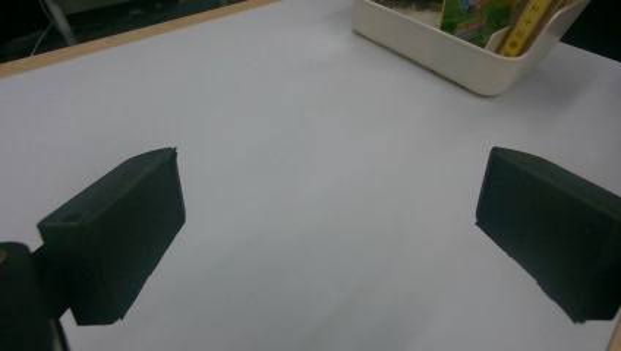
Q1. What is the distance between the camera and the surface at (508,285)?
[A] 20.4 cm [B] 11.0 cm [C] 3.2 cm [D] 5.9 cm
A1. [A]

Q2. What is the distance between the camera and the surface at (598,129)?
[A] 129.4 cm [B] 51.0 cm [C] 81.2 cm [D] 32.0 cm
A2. [D]

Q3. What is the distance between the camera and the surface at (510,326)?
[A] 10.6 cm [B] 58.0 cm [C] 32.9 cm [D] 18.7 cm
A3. [D]

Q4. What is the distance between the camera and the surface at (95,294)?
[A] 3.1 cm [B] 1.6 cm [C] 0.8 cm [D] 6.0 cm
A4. [D]

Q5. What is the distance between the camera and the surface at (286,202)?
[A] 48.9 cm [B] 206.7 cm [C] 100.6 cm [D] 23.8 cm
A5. [D]

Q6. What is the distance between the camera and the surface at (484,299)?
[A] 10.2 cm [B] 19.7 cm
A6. [B]

